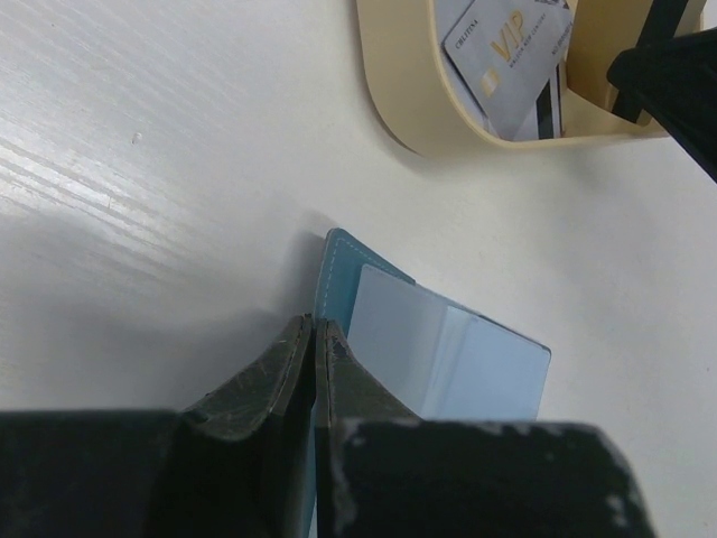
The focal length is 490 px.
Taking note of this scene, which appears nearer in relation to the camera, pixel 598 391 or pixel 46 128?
pixel 46 128

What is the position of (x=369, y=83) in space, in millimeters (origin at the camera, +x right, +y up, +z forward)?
(4, 69, 181)

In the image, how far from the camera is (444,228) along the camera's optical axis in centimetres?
21.3

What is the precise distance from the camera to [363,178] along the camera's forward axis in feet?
0.61

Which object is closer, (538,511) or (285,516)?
(538,511)

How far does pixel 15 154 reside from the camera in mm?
122

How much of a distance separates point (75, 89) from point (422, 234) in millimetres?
134

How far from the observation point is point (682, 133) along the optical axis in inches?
7.51

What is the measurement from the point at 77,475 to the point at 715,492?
20.05 inches

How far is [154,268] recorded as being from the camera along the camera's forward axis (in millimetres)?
143

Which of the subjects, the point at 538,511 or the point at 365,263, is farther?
the point at 365,263

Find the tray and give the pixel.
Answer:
(400,90)

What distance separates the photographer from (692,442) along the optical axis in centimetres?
37.3

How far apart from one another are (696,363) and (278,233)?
1.161 feet

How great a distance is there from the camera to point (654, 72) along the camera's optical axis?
0.638 feet

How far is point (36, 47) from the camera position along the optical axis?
12.4 cm

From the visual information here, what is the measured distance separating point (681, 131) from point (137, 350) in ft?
0.69

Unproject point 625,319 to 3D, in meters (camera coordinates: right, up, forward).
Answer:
(0.165, -0.032, 0.307)
